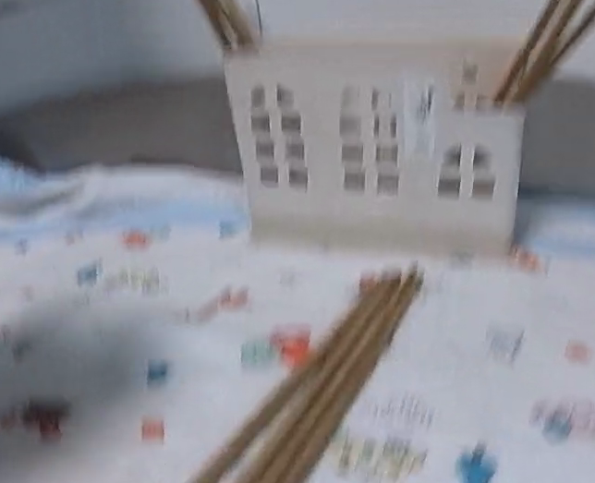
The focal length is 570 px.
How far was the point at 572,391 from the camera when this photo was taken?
0.826 ft

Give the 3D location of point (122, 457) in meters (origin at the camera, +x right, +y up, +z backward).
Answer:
(-0.080, -0.096, -0.237)

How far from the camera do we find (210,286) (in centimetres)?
36.8

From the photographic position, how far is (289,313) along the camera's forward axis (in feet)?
1.082

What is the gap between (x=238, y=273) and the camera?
0.379 m

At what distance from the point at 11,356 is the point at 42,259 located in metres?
0.139

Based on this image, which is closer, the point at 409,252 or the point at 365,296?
the point at 365,296

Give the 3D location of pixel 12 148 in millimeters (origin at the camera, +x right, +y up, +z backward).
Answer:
(-291, 113, -541)

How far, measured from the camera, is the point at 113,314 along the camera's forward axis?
350 millimetres

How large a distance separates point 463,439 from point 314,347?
0.320ft

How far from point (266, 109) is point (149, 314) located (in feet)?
0.499

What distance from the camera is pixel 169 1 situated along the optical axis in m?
0.466

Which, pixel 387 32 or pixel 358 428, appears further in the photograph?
pixel 387 32

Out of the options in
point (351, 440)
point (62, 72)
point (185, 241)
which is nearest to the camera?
point (351, 440)

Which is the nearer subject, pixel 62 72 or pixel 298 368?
pixel 298 368

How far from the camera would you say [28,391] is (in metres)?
0.287

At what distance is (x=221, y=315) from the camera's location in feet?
1.096

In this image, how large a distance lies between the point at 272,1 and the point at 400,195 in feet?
0.690

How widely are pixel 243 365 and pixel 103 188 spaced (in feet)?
0.934

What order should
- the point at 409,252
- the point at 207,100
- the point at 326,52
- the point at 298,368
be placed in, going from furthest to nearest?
the point at 207,100 → the point at 409,252 → the point at 326,52 → the point at 298,368

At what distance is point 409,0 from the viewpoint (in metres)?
0.425

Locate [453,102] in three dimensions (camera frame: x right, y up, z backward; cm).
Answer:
(9.2, 8.7, -32.7)

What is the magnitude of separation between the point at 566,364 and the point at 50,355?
295 mm
